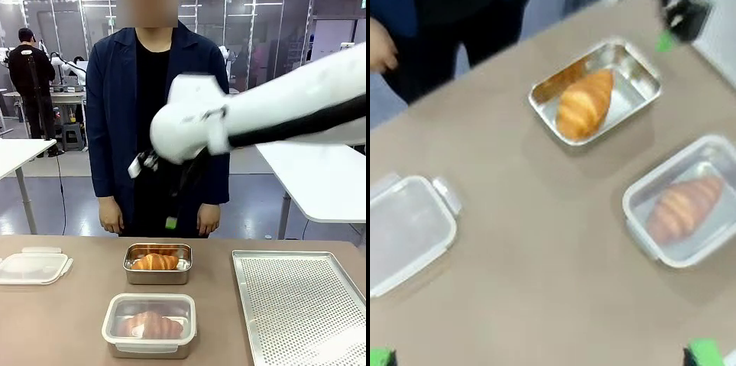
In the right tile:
Looking through the camera, the croissant at (585, 104) is about 737 mm away.
In reality, the croissant at (585, 104) is 74 mm wide.
